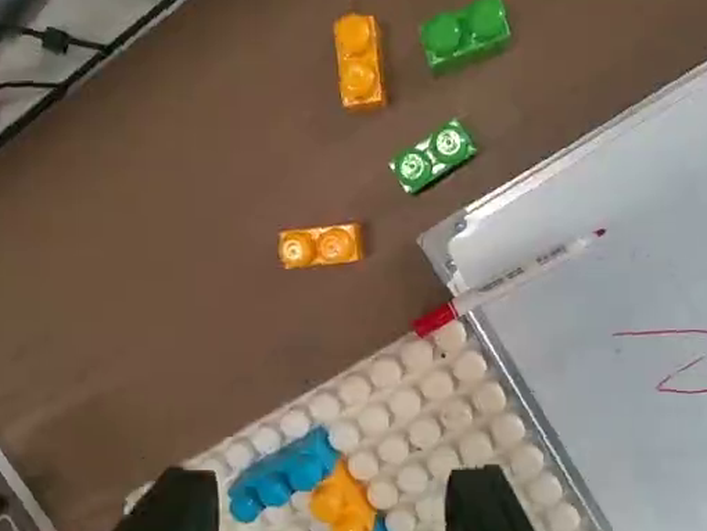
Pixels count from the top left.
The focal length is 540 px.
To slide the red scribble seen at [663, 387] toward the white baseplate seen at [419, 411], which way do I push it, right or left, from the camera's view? Left.
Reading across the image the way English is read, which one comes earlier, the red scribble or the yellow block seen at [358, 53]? The yellow block.
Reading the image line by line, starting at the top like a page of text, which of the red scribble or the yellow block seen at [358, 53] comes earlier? The yellow block.
